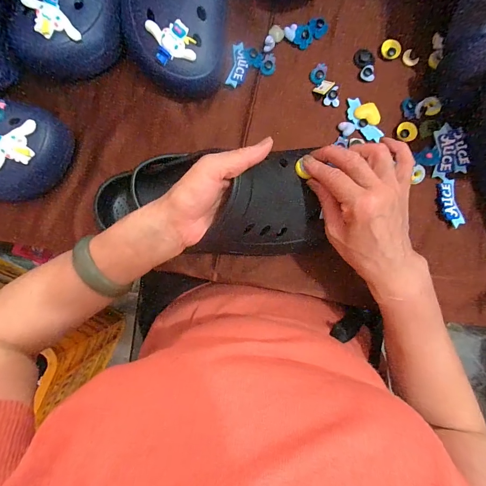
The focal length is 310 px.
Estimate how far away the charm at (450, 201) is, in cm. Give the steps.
Opposite edges: (443, 179), (456, 229)
Actual span ≈ 6.2 cm
Span in the image = sqrt((456 - 443)^2 + (229 - 179)^2) = 52 px
Distance = focal length * actual span / span in the image = 310 * 6.2 / 52 = 37.0 cm
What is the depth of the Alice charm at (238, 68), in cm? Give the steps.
Opposite edges: (242, 42), (232, 88)
Actual span ≈ 5.8 cm
Span in the image = sqrt((242 - 232)^2 + (88 - 42)^2) = 47 px
Distance = focal length * actual span / span in the image = 310 * 5.8 / 47 = 38.3 cm
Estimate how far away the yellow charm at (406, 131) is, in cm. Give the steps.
Opposite edges: (395, 132), (418, 132)
Actual span ≈ 2.8 cm
Span in the image = 418 - 395 = 23 px
Distance = focal length * actual span / span in the image = 310 * 2.8 / 23 = 37.7 cm
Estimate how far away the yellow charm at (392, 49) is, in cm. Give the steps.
Opposite edges: (380, 49), (401, 49)
Actual span ≈ 2.8 cm
Span in the image = 401 - 380 = 21 px
Distance = focal length * actual span / span in the image = 310 * 2.8 / 21 = 41.3 cm
